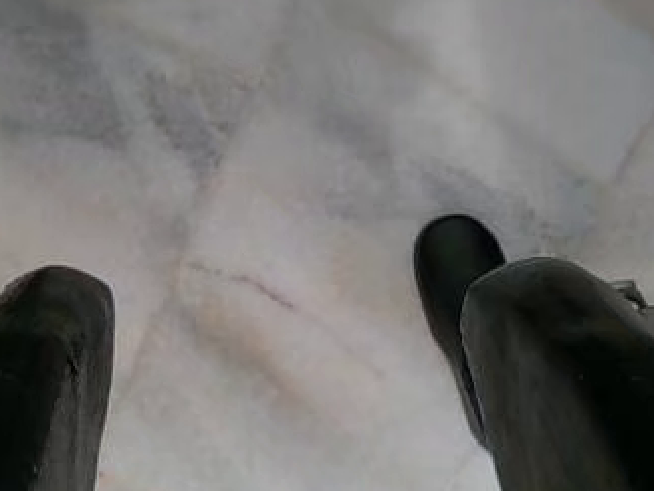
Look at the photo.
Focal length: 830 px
(1) Give an estimate of the distance between the point at (336,221) and the point at (273,314). Use centimetres. Roughly is fine. Just the number.
Solution: 9
(2) Work out how far the point at (382,330) is from the point at (303,461). Use centimetres. Roughly is fine. Just the number.
Solution: 13
(3) From where this photo was taken, how far away is the point at (501,138), in centimetres? Roughly is fine. Just the number.
Solution: 66
(4) Give me the range from the camera to the point at (402,421). Use centimetres. Roughly is fine. Just the number.
Solution: 67
